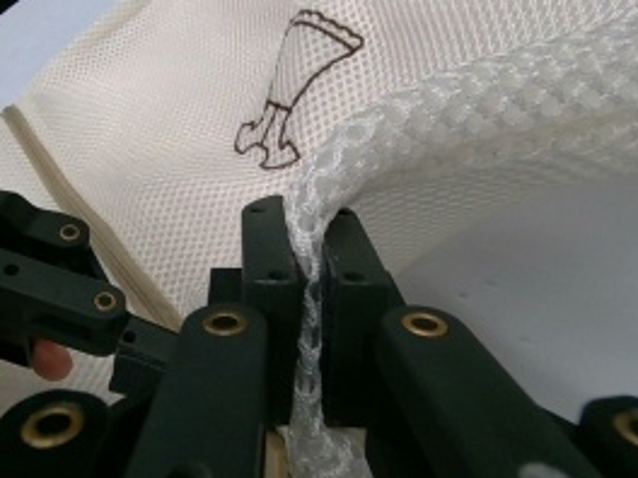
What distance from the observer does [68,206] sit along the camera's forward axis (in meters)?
0.26

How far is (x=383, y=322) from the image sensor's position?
75mm

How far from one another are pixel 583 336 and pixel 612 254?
3.1 centimetres

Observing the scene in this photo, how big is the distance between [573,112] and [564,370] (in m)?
0.08

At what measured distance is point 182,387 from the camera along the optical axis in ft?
0.20

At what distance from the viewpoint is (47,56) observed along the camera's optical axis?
364 millimetres

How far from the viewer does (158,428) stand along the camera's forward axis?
0.05m

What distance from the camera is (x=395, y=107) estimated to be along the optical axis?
11.0cm

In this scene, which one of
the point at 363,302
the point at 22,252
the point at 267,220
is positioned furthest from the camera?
the point at 22,252

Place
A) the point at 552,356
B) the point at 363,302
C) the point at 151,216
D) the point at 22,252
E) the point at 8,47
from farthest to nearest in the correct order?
the point at 8,47 > the point at 151,216 > the point at 552,356 > the point at 22,252 > the point at 363,302

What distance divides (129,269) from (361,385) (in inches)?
6.55

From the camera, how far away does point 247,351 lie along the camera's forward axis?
6.8cm

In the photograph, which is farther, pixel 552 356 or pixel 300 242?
pixel 552 356

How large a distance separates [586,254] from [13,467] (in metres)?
0.18

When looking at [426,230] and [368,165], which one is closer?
[368,165]

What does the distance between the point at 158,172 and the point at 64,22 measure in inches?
9.09

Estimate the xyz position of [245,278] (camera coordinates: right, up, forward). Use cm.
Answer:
(-1.2, -0.6, 8.2)

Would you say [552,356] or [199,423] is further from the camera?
[552,356]

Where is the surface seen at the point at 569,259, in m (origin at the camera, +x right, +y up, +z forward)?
(0.082, -0.007, 0.186)

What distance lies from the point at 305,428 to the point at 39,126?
0.947 feet

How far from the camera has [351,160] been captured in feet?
0.35

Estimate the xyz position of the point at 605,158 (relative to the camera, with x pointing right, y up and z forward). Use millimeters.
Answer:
(67, 19, 134)

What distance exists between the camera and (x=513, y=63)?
115 mm
